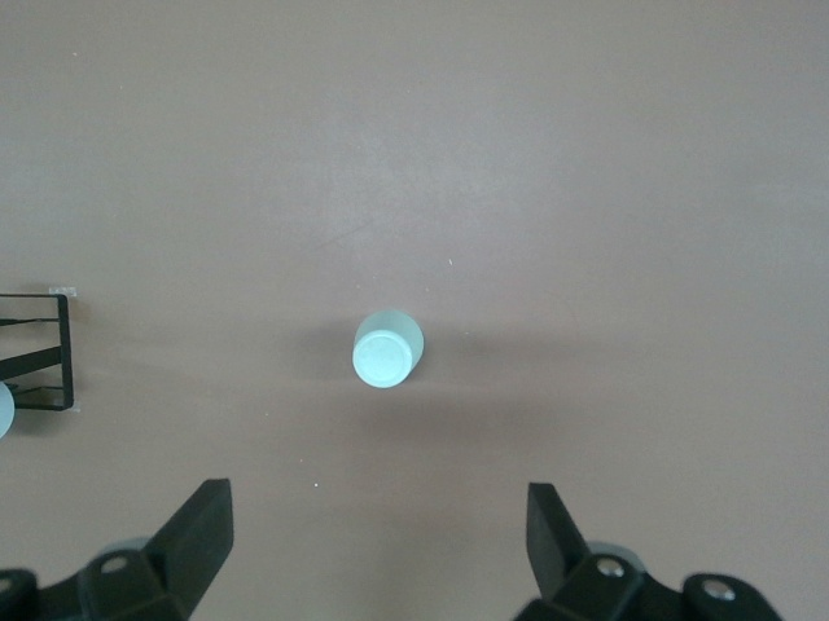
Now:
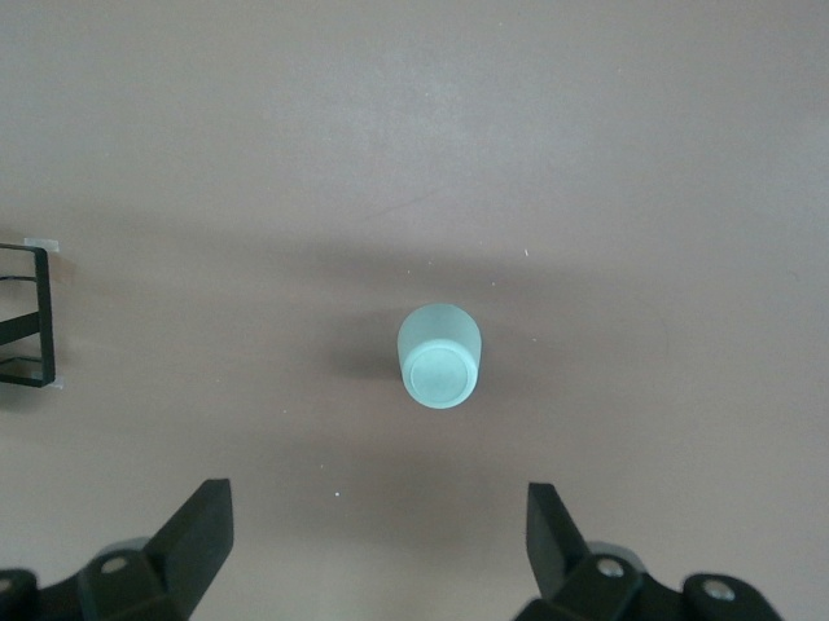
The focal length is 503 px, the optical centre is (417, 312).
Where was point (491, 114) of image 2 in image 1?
[409, 157]
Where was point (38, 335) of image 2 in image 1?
[59, 366]
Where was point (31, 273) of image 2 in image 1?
[55, 315]
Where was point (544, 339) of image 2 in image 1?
[475, 331]
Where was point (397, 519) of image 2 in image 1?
[370, 503]
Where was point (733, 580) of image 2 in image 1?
on the gripper
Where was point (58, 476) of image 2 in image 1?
[76, 492]
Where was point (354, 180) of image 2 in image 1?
[308, 217]
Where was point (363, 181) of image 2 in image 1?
[315, 218]
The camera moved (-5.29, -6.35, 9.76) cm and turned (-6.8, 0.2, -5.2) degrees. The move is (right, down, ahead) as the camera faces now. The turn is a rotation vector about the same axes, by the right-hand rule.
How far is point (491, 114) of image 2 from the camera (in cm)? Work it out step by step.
Same point in image 1: (409, 157)
Lens distortion: small
With the camera's turn undone = (409, 157) rotated by (6.8, -0.2, 5.2) degrees = (424, 89)
Parallax in x = 424 - 491 = -67 px
Pixels from centre = 424 - 417 = 7 px
Depth = (focal length * move right - pixels from centre * move ahead) / parallax = (503 * (-5.29) - 7 * 9.76) / (-67) = (-2660.87 - 68.32) / (-67) = -2729.19 / (-67) = 40.7 cm
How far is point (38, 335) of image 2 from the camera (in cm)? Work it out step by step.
Same point in image 1: (59, 366)
Lens distortion: small
With the camera's turn undone = (59, 366) rotated by (6.8, -0.2, 5.2) degrees = (56, 274)
Parallax in y = 274 - 335 = -61 px
Pixels from centre = 274 - 312 = -38 px
Depth = (focal length * move down - pixels from centre * move ahead) / parallax = (503 * (-6.35) - (-38) * 9.76) / (-61) = (-3194.05 - (-370.88)) / (-61) = -2823.17 / (-61) = 46.3 cm
